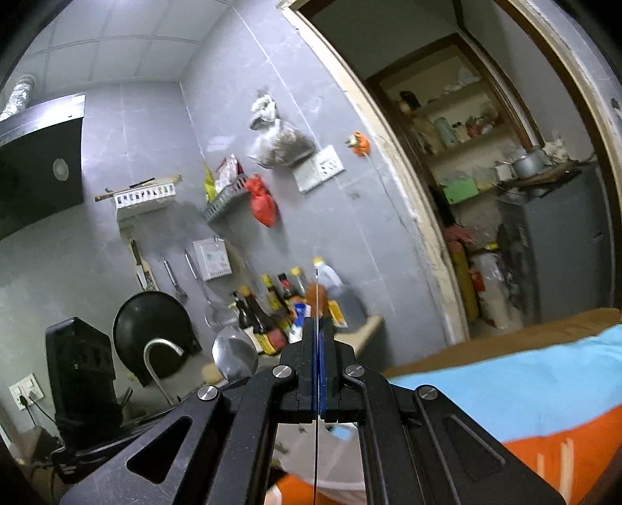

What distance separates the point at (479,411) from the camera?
22.0 centimeters
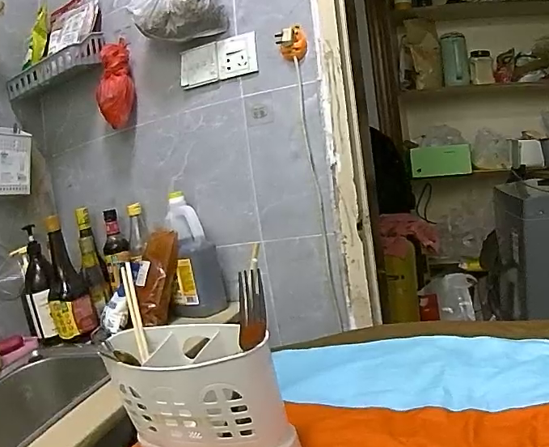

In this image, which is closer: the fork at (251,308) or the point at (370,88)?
The fork at (251,308)
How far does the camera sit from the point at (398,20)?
206.1 centimeters
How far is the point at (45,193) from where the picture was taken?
118.6 centimeters
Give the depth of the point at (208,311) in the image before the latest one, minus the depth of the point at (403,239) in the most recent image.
-99.0 centimeters
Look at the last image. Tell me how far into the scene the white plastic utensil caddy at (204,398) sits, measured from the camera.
42.2 centimeters
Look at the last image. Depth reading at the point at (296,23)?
93.6 centimeters
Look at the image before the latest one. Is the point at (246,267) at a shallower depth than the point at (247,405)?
Nope
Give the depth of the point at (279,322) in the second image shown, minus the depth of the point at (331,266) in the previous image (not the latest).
23.6 centimeters
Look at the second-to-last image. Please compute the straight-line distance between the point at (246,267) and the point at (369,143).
73.0 centimeters
